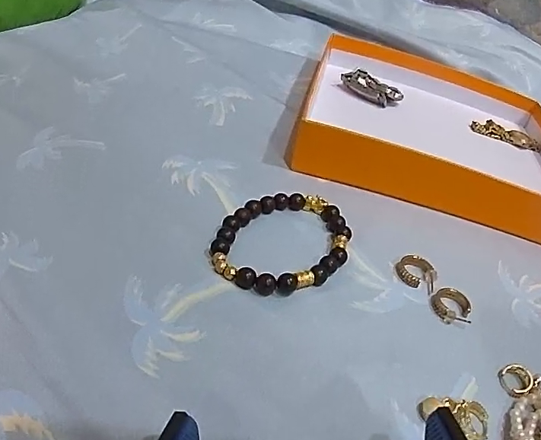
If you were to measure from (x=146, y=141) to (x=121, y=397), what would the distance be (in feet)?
0.521

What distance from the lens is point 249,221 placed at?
0.213 m

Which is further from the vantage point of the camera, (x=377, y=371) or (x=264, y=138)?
(x=264, y=138)

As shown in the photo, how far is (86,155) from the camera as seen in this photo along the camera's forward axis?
234mm

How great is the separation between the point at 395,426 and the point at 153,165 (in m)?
0.170

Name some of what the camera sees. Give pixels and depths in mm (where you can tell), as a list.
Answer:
- orange tray [431,181]: 240 mm
- pearl bracelet [536,432]
- dark bead bracelet [283,255]

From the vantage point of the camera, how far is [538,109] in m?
0.379

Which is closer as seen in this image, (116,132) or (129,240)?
(129,240)

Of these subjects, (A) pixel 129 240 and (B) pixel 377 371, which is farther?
(A) pixel 129 240

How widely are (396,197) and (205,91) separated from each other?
15.2cm

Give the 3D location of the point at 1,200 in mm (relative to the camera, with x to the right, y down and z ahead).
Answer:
(-127, -14, 196)

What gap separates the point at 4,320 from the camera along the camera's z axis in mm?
145

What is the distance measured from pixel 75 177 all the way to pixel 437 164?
0.184 m

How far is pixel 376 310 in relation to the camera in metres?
0.182

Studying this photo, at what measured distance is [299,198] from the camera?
225 mm

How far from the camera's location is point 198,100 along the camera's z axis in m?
0.304

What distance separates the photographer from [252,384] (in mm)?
145

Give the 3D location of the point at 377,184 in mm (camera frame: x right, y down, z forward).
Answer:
(57, -20, 248)
